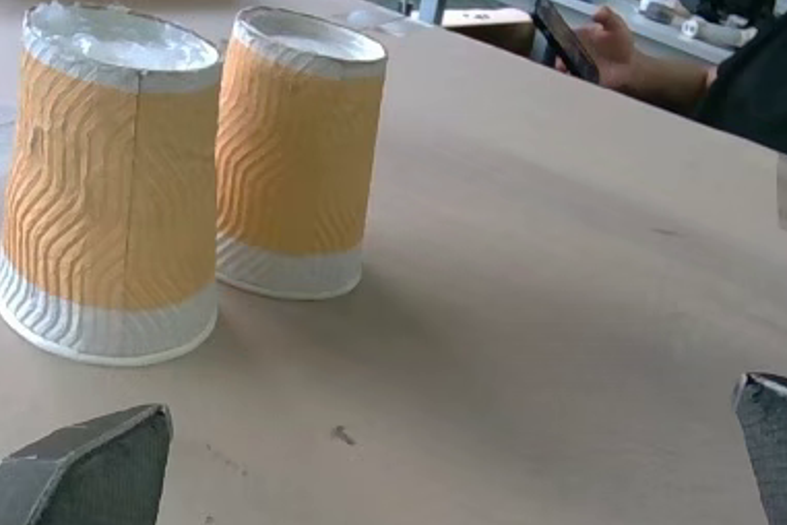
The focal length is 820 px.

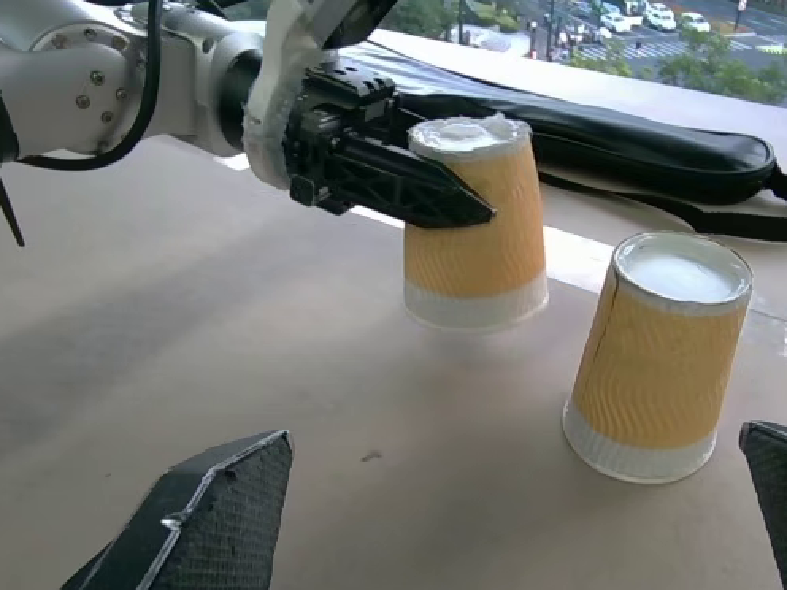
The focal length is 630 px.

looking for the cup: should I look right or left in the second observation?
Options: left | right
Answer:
right
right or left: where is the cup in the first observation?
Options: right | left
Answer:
left
